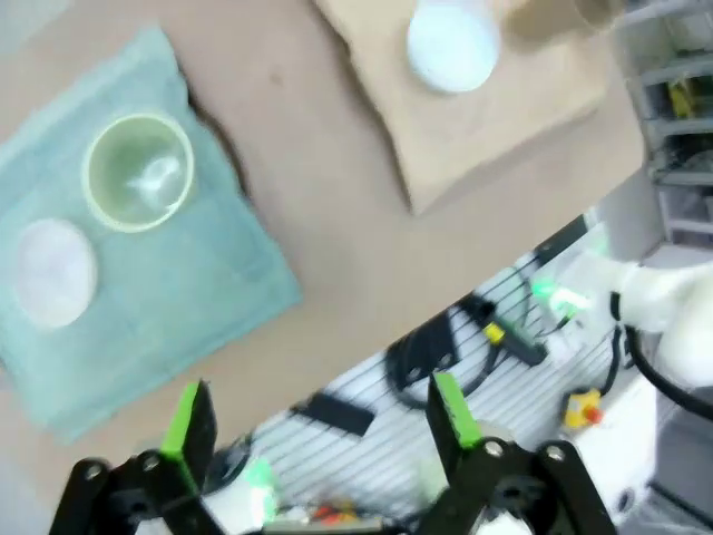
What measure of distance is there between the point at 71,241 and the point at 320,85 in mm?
346

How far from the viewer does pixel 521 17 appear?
0.409m

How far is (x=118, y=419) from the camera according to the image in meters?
0.443

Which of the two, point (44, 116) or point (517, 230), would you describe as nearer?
point (44, 116)

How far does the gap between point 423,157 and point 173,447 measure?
44.3 cm

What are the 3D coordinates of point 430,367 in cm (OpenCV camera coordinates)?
(14.6, 16.2, 69.4)

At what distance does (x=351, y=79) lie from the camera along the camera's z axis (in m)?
0.450

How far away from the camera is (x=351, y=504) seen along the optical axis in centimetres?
71.4

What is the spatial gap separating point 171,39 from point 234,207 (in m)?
0.223

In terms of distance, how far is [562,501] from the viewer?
0.079 metres

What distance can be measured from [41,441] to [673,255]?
8.434 feet

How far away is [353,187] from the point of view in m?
0.475

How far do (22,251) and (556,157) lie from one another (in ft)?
2.443

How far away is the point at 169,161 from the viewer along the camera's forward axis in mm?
411

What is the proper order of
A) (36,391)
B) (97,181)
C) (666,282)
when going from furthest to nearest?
(666,282), (36,391), (97,181)

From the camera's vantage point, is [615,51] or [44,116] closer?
[44,116]

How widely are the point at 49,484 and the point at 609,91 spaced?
1.102 metres

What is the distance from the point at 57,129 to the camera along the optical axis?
355 mm

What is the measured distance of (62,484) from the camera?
42.8 centimetres

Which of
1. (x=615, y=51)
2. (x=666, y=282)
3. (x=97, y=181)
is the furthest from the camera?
(x=615, y=51)

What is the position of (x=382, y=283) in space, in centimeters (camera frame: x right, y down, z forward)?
(4.3, 1.0, 50.5)

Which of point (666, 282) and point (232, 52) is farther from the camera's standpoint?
point (666, 282)

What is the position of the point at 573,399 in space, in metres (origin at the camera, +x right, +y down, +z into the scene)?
(0.514, 0.282, 0.798)
